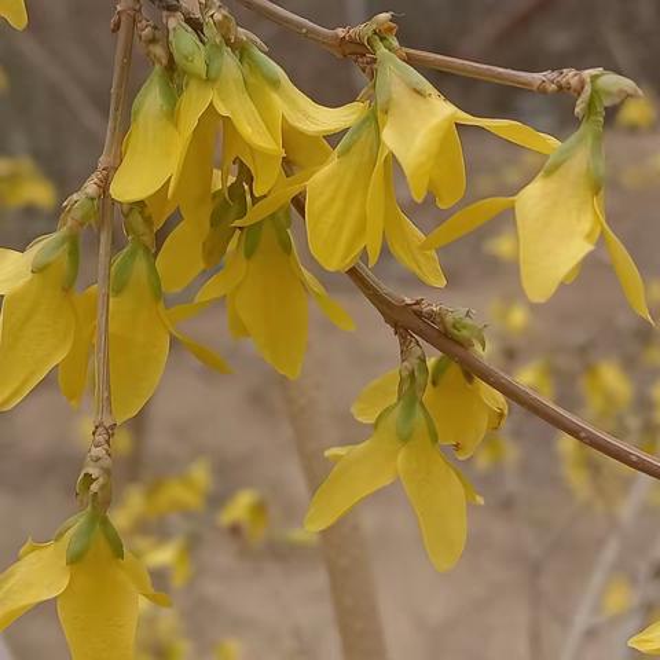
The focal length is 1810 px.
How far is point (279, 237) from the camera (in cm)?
23.1
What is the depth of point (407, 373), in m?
0.231
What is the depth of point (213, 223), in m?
0.225
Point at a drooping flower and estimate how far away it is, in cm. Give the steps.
Location: (557, 219)
Edges: (524, 288), (601, 101)
Size in the image = sqrt((601 - 524)^2 + (288 - 101)^2) = 202 px
Physical size: about 2.3 cm
Distance = focal length * physical size / size in the image = 1810 * 2.3 / 202 = 20.6 cm
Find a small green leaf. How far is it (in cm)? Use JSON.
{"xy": [83, 536], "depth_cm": 21.6}
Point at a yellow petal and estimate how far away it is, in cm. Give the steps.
Location: (136, 344)
Edges: (128, 418), (142, 255)
Size in the image = sqrt((142 - 128)^2 + (418 - 255)^2) = 164 px
Physical size: about 2.0 cm
Distance = focal length * physical size / size in the image = 1810 * 2.0 / 164 = 22.1 cm
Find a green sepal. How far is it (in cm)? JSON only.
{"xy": [187, 50], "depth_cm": 21.6}
